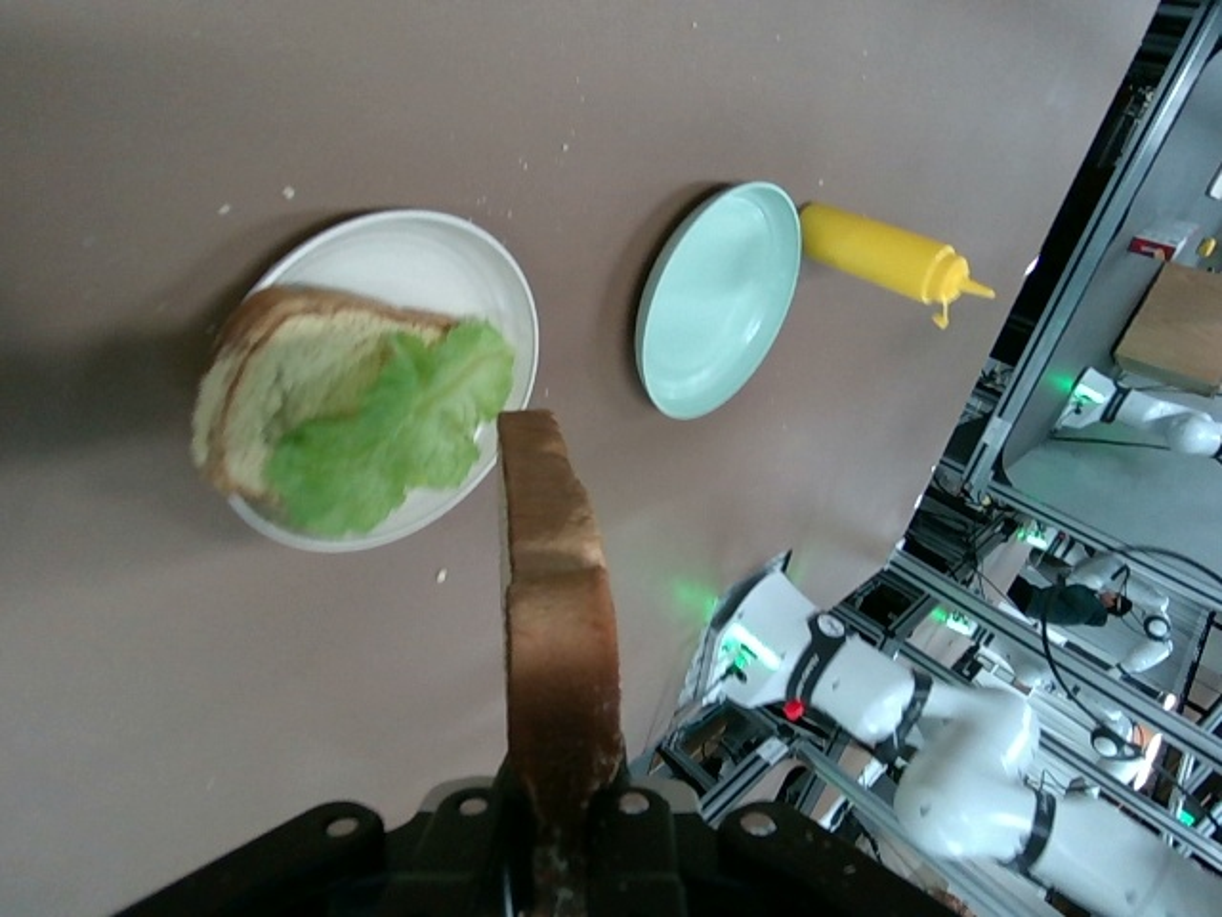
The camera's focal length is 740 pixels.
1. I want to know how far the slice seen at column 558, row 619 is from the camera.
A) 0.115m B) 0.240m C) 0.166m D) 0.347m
A
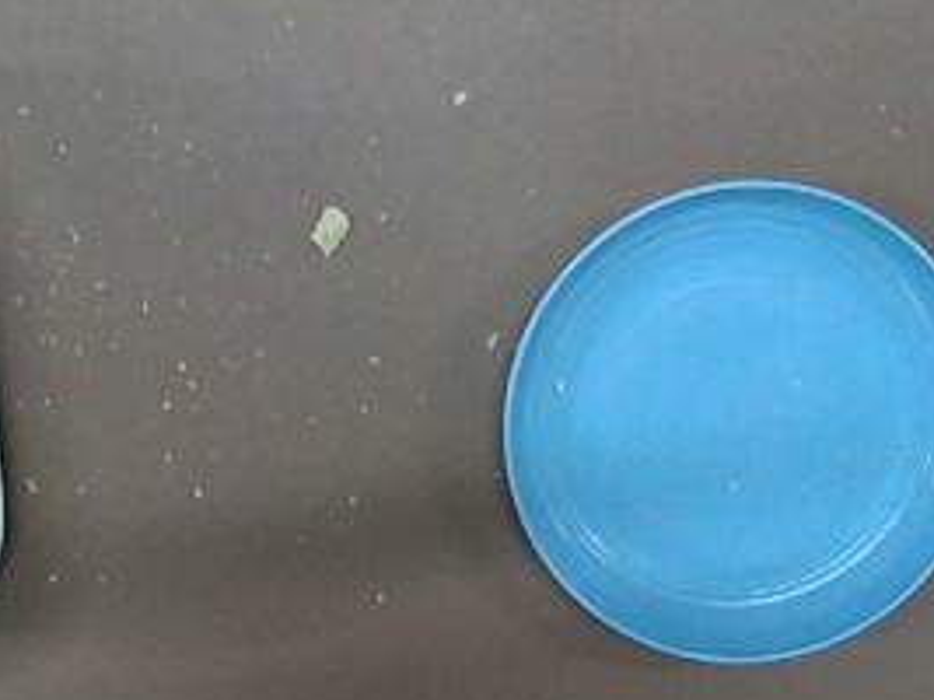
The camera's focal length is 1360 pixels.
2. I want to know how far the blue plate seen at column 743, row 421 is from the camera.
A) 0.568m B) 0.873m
A
